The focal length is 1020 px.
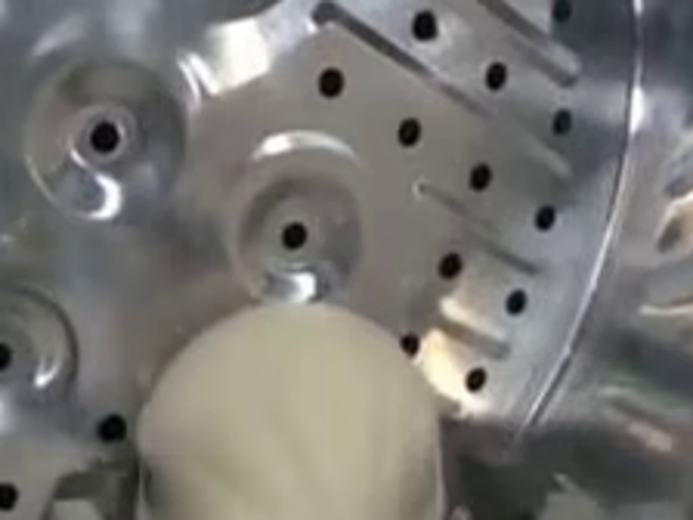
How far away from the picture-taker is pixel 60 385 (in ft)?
0.74

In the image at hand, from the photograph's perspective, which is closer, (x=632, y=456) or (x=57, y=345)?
(x=57, y=345)

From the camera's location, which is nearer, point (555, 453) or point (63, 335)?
point (63, 335)

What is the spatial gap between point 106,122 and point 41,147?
0.050 ft

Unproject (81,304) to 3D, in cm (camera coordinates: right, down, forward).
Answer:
(-5.7, 1.0, 21.6)

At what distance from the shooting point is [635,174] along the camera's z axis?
10.61 inches

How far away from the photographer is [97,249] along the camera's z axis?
0.703 feet

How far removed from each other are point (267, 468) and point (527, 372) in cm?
8.4

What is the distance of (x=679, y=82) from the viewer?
10.13 inches

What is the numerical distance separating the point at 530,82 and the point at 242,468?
11.9 cm

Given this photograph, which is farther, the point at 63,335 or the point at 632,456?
the point at 632,456

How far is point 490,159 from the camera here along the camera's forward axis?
259 mm

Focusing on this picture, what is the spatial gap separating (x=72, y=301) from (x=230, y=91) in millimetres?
57

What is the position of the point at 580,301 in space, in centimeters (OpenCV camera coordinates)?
(6.2, 1.1, 27.9)

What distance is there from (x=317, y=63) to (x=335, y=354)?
2.66 inches

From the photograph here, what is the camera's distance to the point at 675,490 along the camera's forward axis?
0.26 m

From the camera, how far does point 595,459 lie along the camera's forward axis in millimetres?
276

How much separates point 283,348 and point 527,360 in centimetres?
7.4

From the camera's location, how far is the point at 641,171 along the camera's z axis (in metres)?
0.27

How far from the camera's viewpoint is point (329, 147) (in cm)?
23.6

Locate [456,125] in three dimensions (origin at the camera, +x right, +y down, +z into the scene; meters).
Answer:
(0.026, -0.033, 0.252)
